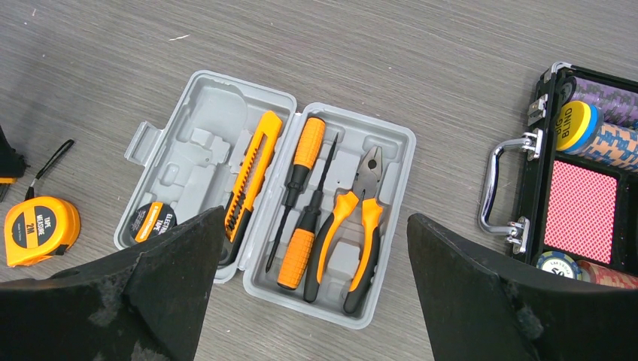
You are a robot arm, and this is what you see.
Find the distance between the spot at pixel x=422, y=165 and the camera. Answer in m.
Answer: 0.348 m.
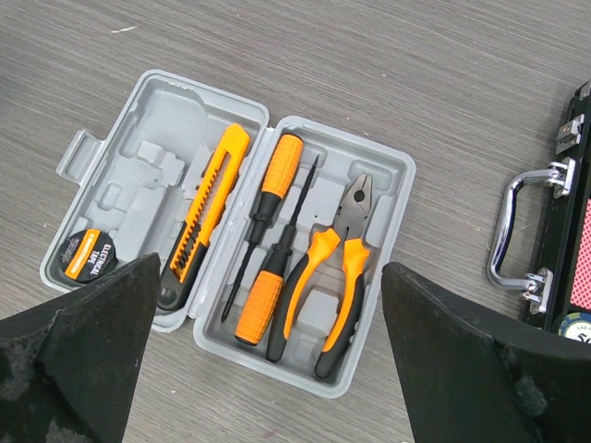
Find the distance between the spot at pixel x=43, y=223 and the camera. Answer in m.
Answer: 0.328 m.
